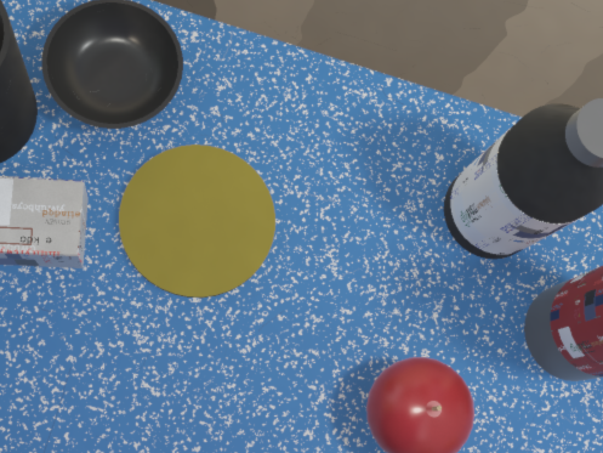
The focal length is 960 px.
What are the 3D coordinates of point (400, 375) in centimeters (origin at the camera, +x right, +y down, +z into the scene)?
(5.4, 8.2, 52.5)

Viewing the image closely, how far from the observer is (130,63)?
23.11 inches

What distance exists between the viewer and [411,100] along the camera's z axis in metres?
0.614

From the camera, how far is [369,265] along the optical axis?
585 millimetres

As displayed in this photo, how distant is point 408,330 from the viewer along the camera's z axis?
57.9cm

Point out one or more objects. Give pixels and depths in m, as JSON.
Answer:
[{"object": "bottle", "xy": [539, 176], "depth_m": 0.478}, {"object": "bowl", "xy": [112, 63], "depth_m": 0.585}]

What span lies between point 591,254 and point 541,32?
421 mm

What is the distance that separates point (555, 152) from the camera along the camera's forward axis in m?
0.468

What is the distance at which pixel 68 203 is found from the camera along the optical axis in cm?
52.9

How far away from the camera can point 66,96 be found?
22.31 inches

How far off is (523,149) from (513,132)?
0.014 metres

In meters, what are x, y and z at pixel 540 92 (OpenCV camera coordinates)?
(0.271, -0.152, 1.093)

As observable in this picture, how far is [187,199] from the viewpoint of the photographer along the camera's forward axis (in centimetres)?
57.3
